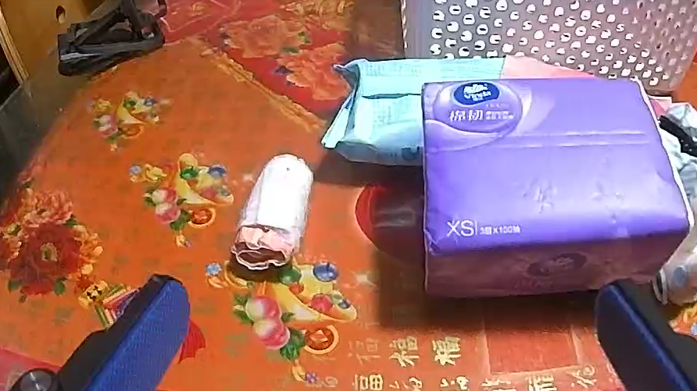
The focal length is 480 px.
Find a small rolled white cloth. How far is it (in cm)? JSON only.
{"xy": [277, 213], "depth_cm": 24.7}
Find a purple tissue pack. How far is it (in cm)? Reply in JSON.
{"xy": [542, 178], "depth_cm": 20.0}
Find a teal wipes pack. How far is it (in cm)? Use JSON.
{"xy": [378, 119], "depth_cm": 29.5}
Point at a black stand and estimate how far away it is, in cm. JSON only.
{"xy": [116, 14], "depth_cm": 42.4}
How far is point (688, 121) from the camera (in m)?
0.258
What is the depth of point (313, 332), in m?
0.225
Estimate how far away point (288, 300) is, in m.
0.240
